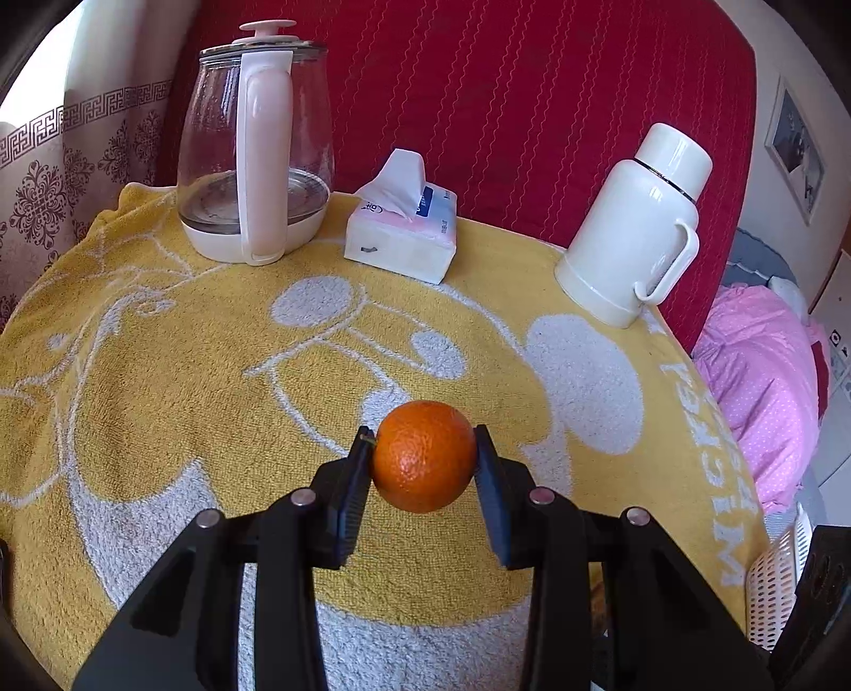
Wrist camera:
the small orange aperture needed = 3.3 cm.
closer one (the yellow towel, the small orange) = The small orange.
